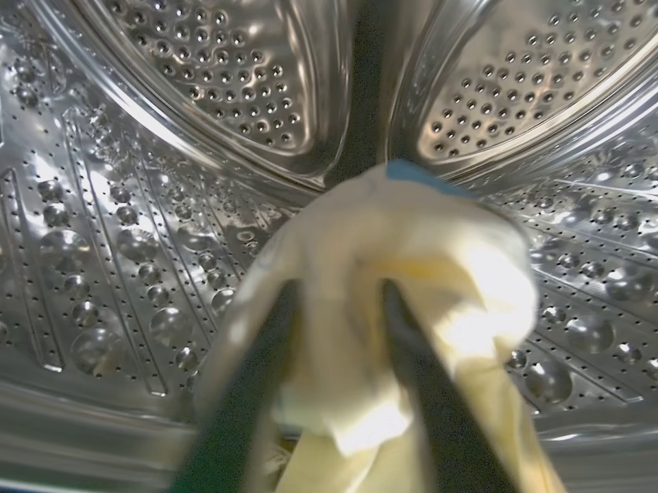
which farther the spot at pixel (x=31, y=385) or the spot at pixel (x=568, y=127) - the spot at pixel (x=568, y=127)
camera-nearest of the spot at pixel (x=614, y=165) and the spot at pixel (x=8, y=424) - the spot at pixel (x=8, y=424)
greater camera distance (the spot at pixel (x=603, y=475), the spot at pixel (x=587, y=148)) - the spot at pixel (x=587, y=148)
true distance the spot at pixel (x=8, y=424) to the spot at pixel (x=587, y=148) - 32.1 cm
